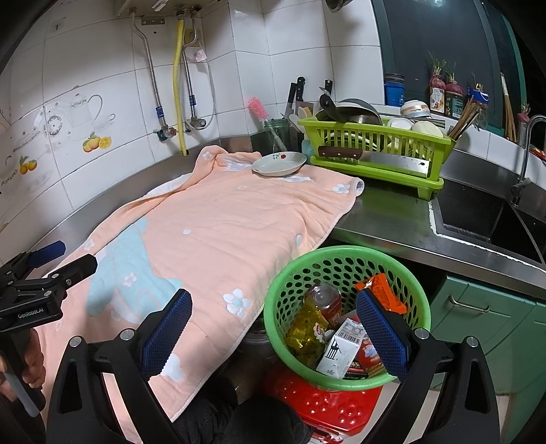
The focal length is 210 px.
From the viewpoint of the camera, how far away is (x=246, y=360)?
2.369 ft

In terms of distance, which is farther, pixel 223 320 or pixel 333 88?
pixel 333 88

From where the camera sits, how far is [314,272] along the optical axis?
0.40m

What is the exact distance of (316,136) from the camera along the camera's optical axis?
536mm

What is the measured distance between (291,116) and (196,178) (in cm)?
41.9

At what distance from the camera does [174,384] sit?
18.8 centimetres

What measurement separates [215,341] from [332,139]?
0.54 meters

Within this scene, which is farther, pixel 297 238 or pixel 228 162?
pixel 228 162

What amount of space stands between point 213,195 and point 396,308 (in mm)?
533

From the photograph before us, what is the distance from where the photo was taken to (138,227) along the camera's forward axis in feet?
1.61

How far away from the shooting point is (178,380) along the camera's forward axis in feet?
0.64

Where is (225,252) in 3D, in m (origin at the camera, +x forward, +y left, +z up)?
(0.365, 0.083, -0.036)

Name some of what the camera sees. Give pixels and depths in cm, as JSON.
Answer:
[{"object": "green basket", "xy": [346, 316], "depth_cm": 34.3}]

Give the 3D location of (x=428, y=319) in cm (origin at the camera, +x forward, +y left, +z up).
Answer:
(23.1, -23.6, -13.2)

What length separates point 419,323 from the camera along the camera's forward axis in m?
0.24

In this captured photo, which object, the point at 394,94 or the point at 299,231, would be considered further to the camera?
the point at 394,94

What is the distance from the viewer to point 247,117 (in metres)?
0.72

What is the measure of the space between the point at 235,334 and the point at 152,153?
0.64 metres
